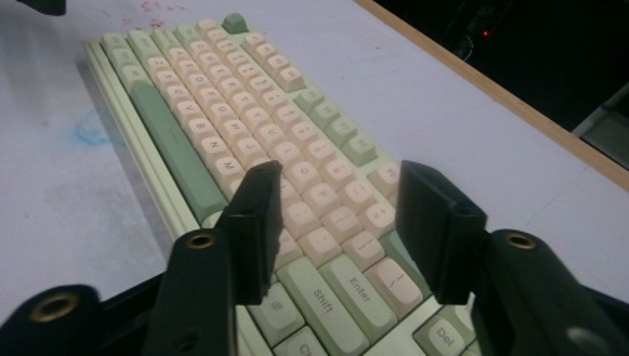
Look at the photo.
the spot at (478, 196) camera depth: 26.5 centimetres
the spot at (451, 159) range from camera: 29.1 centimetres
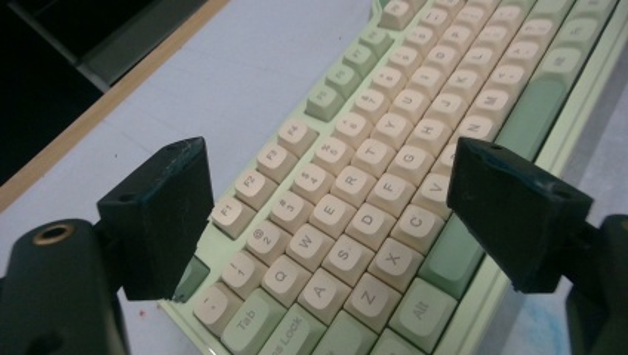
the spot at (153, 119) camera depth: 31.2 centimetres
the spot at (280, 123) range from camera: 24.7 centimetres
